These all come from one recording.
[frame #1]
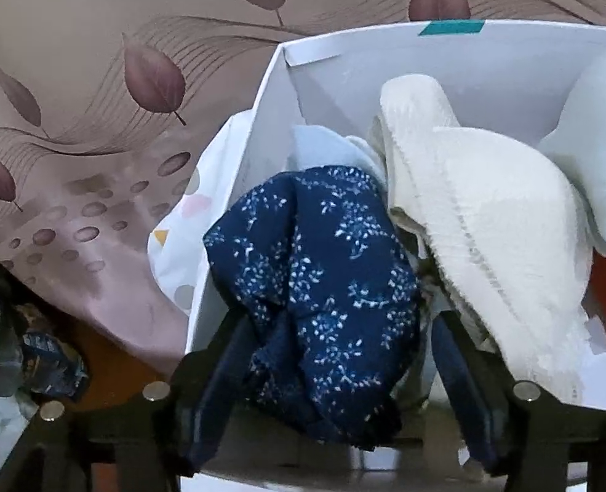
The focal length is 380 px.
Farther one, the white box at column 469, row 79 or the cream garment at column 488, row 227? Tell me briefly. That's the white box.
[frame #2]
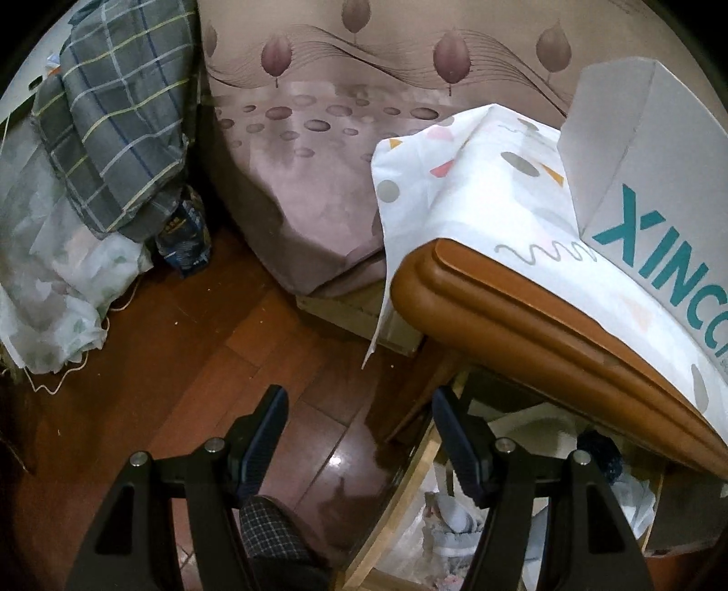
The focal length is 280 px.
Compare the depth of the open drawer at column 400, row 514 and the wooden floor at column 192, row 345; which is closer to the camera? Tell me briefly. Closer: the open drawer
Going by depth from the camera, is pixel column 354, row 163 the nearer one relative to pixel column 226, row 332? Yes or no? Yes
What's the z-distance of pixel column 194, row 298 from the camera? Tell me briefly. Looks like 68.8 cm.
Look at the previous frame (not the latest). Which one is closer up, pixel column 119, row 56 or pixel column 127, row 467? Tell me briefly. That would be pixel column 127, row 467.
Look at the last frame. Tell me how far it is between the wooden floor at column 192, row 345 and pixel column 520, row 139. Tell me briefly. About 75.1 cm, straight-line.
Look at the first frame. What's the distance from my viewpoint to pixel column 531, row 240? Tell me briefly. 10.9 cm, roughly.
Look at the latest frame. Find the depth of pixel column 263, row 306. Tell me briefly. Around 67.9 cm.
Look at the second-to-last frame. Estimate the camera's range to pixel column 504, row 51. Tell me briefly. Somewhere near 18.6 cm.
